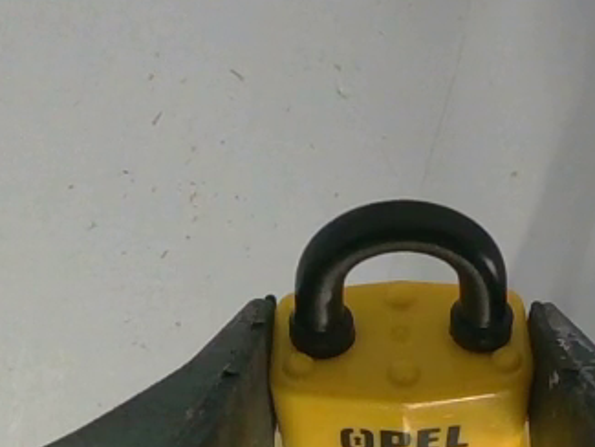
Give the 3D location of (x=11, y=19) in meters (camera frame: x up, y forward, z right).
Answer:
(0.069, 0.284, -0.095)

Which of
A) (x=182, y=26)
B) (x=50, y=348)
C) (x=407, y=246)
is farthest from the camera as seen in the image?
(x=50, y=348)

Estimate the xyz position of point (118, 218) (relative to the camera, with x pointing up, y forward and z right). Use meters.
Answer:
(0.002, 0.336, -0.071)

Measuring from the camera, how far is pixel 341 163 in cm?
38.2

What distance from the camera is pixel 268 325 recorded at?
0.131m

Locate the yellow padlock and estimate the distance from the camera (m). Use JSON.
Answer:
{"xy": [401, 414], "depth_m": 0.129}

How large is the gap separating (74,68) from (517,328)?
0.715 ft

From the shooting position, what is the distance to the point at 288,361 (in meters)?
0.133

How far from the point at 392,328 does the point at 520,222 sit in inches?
14.03

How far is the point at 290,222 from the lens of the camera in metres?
0.383

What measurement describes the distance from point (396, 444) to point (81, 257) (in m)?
0.230

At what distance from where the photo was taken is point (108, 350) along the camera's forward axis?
363mm

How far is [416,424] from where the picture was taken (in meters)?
0.129

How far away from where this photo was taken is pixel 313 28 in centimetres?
34.2

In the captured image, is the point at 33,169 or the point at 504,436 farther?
the point at 33,169

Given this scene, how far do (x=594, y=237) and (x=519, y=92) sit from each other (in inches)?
5.96

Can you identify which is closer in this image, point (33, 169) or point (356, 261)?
point (356, 261)

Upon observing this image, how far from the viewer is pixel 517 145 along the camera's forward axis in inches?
17.26
